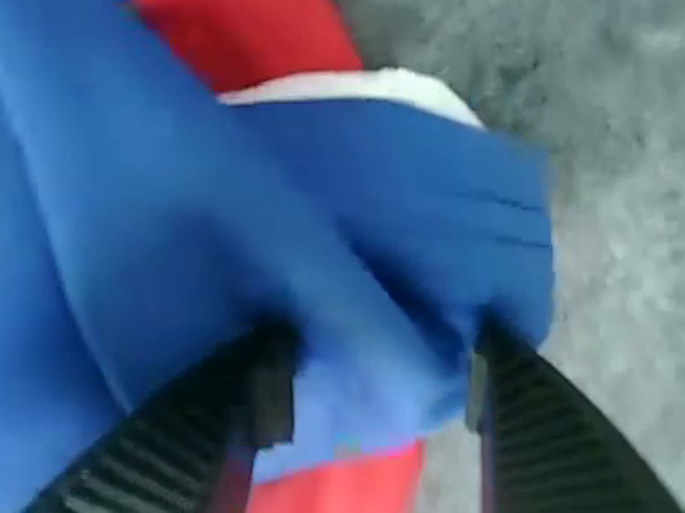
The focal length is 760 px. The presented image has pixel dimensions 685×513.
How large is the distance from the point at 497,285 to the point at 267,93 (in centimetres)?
4.5

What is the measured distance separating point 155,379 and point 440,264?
0.140 feet

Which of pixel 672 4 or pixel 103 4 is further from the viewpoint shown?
pixel 672 4

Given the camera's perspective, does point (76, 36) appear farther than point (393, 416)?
No

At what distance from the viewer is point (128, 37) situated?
0.264 ft

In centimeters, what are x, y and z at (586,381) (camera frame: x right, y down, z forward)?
(4.9, 2.5, 15.4)

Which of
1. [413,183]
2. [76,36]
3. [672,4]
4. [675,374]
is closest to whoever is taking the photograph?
[76,36]

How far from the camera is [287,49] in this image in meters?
0.112

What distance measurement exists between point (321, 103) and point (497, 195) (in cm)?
2.9

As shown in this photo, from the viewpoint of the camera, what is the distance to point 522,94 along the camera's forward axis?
133 millimetres

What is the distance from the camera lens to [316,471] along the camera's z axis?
0.141 metres

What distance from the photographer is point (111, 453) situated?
9.5 cm

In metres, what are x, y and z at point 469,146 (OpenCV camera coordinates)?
(0.018, -0.016, 0.109)

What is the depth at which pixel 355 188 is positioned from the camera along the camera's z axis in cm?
10.2

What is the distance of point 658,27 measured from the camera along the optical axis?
0.128m

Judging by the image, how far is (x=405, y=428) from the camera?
0.415 ft

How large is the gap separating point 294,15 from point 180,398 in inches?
2.26

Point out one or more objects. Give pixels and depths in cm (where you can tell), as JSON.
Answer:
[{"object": "crumpled blue shirt", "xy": [49, 202]}, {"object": "red shirt", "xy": [250, 0], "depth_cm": 10.8}]
